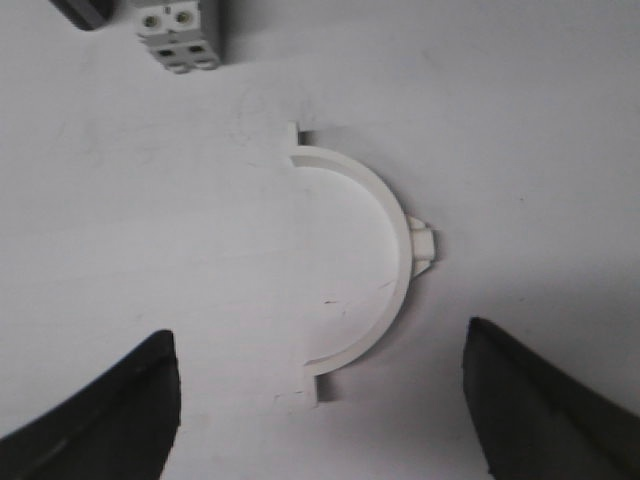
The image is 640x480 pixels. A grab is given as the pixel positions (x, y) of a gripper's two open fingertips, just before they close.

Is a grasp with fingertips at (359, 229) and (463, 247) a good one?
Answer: Yes

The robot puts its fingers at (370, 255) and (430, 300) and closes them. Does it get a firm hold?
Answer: Yes

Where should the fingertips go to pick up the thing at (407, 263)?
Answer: [[342, 210], [424, 194]]

